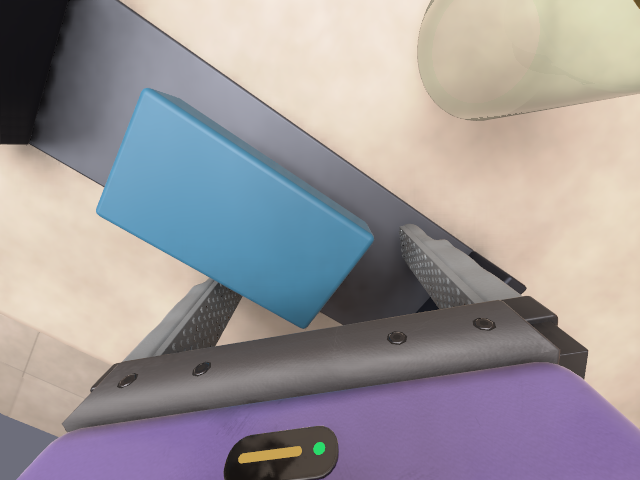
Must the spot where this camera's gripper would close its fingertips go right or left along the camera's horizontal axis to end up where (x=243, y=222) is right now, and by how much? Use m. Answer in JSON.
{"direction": "left", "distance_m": 0.033}

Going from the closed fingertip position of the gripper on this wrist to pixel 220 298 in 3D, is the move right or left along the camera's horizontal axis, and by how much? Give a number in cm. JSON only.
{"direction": "left", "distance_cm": 5.6}

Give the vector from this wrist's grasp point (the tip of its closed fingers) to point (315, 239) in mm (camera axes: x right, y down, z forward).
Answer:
(-2, -12, -68)

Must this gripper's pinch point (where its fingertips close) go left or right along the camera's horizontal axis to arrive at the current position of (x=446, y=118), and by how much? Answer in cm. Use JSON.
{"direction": "right", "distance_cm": 7.4}

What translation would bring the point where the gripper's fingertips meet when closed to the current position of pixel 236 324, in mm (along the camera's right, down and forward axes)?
(-65, 53, 20)

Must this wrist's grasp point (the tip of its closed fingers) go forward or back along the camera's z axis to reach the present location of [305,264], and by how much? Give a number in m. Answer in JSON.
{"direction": "back", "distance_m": 0.064}

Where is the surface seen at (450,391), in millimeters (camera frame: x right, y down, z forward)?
(24, 28, 48)

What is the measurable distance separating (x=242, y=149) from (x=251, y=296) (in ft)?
0.22

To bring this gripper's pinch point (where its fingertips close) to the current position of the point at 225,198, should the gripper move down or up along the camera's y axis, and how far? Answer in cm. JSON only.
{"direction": "up", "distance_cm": 2.9}

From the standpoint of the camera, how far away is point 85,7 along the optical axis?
140mm

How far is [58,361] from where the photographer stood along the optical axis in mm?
1412

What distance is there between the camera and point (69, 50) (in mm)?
146

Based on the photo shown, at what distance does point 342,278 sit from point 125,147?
0.344ft

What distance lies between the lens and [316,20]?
141mm

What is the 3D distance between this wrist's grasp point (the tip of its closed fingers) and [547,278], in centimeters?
16.1

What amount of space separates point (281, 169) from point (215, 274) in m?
0.06

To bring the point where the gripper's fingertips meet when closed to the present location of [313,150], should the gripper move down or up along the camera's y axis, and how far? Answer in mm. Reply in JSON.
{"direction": "up", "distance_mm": 66}

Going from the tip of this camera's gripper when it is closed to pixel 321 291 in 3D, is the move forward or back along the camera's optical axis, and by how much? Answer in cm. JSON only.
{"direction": "back", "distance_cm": 6.0}

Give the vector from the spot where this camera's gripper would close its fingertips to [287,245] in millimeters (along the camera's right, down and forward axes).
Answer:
(-15, -10, -67)

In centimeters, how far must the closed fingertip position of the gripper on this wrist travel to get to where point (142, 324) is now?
15.0
